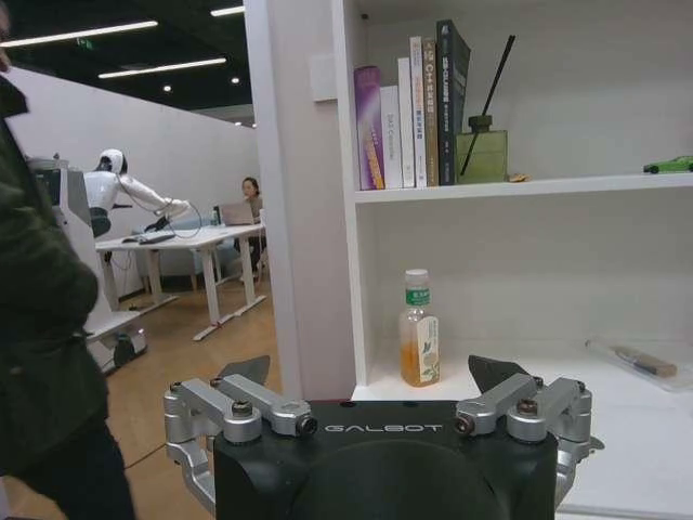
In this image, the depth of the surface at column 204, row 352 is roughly 10 ft.
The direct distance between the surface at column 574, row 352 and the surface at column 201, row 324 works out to 10 ft.
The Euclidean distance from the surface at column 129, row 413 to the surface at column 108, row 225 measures 4 ft.
